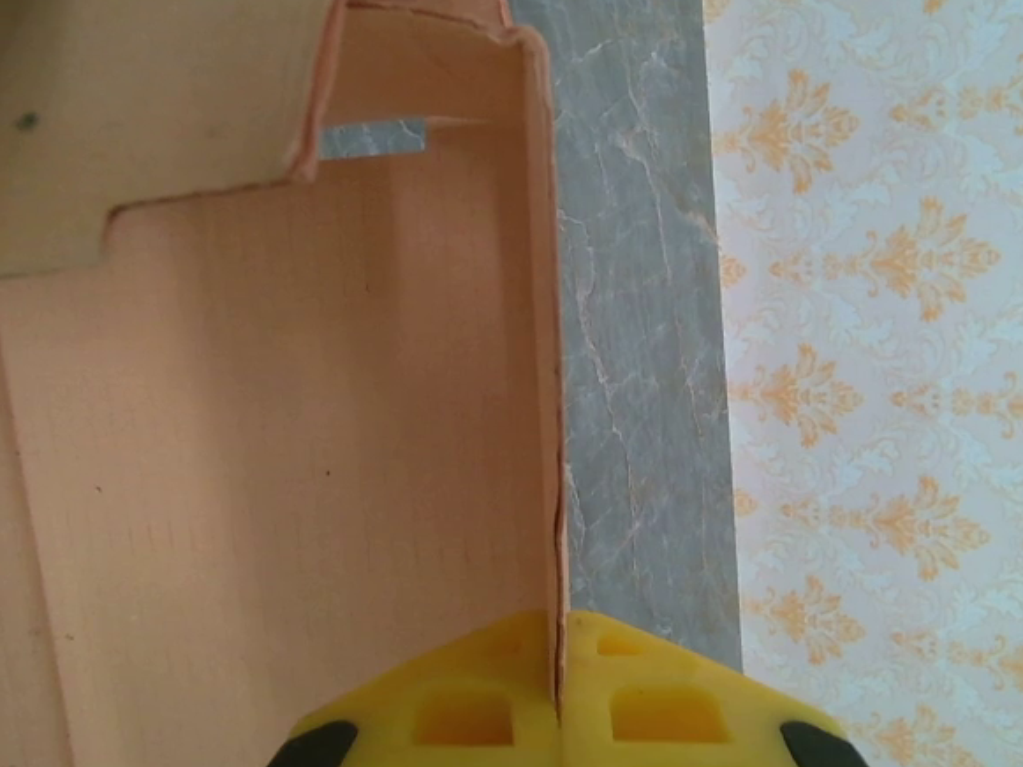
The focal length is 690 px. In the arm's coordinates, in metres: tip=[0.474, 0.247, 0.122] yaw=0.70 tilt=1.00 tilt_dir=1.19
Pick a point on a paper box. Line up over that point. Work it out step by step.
Paper box: at (296, 428)
Going straight down, the gripper lands at: (353, 580)
Error right in the image ≈ -0.007 m
Error up in the image ≈ 0.028 m
Image right, in the arm's axes = (cos(yaw), sin(yaw)) = (cos(0.70), sin(0.70)) = (0.765, 0.644)
Image up, in the arm's axes = (-sin(yaw), cos(yaw)) = (-0.644, 0.765)
Move = error right × image right + error up × image up = -0.007 × (0.765, 0.644) + 0.028 × (-0.644, 0.765) = (-0.023, 0.017) m
Target = tip + move = (0.474, 0.247) + (-0.023, 0.017) = (0.451, 0.264) m
Length of the move = √((-0.023)² + 0.017²) = 0.029 m
Already lined up (within 0.02 m)? 0.029 ≥ 0.02, so no
